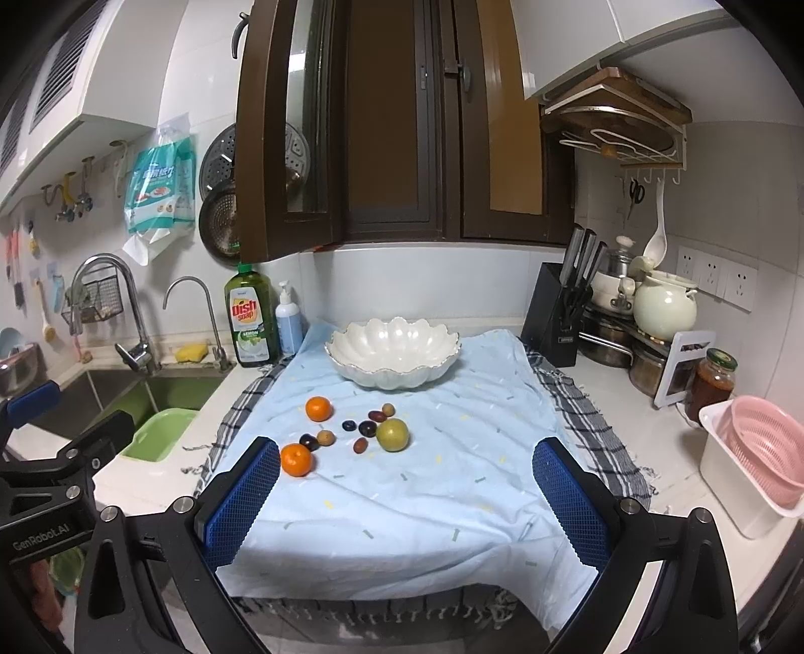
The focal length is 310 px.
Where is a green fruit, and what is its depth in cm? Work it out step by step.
Location: (392, 432)
Edges: (385, 420), (400, 450)
Span in the image = sqrt((400 - 385)**2 + (450 - 420)**2) = 34 px
Actual span ~ 4.9 cm
Distance = focal length * actual span / span in the image = 310 * 4.9 / 34 = 44.7 cm
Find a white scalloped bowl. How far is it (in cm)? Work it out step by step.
Location: (392, 355)
Edges: (330, 357), (459, 349)
Span in the image = sqrt((459 - 330)**2 + (357 - 349)**2) = 129 px
Actual span ~ 27.3 cm
Distance = focal length * actual span / span in the image = 310 * 27.3 / 129 = 65.6 cm
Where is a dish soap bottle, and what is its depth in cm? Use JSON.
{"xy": [249, 307], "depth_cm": 63.1}
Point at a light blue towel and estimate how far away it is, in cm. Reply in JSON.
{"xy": [450, 511], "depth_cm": 32.5}
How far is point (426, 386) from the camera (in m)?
0.604
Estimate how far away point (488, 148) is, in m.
0.688
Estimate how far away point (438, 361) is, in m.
0.666
